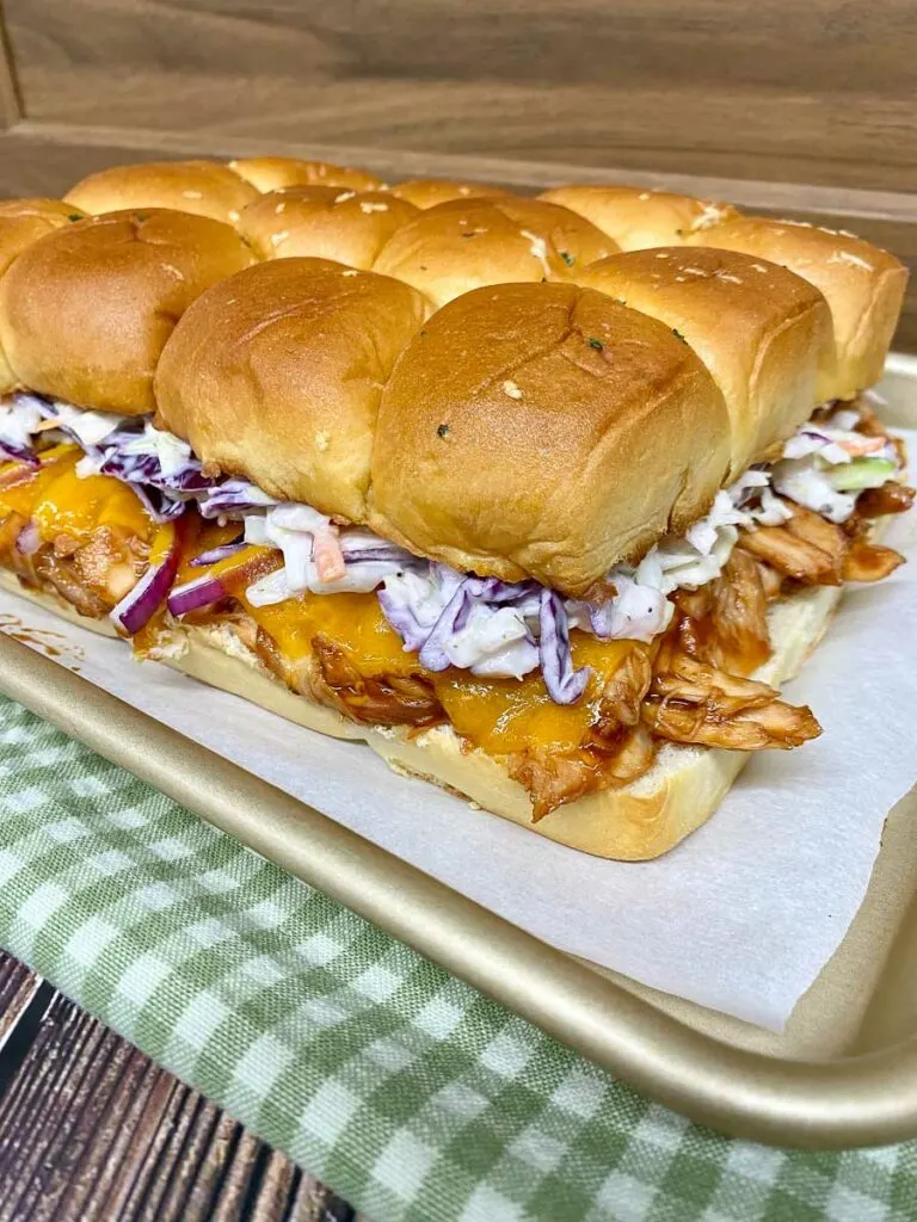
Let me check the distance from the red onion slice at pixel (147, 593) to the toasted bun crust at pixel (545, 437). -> Approximately 10.0cm.
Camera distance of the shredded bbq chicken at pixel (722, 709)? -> Approximately 27.2cm.
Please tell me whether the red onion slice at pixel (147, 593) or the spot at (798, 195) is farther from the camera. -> The spot at (798, 195).
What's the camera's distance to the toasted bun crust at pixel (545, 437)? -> Approximately 25.4cm.
